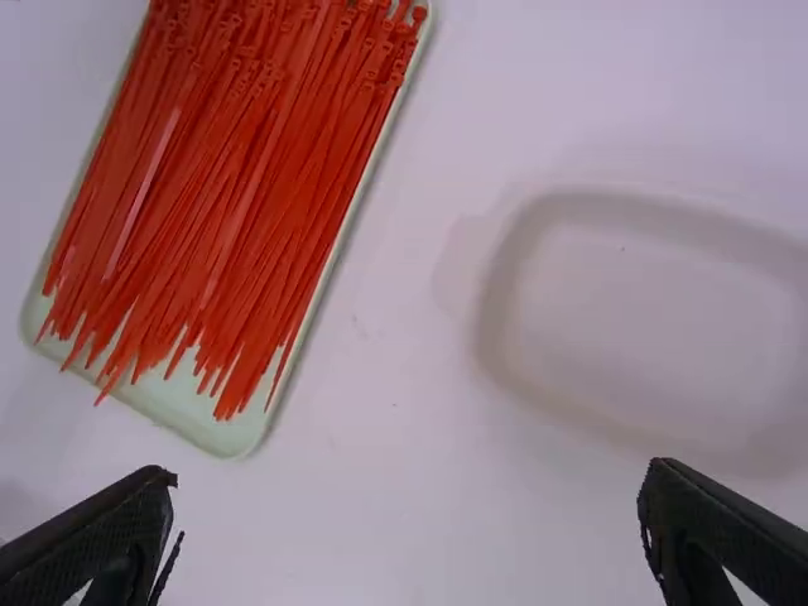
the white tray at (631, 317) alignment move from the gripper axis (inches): right by 5.2 / down by 2.4
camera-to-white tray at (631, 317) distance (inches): 11.5
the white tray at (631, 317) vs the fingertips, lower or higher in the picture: higher
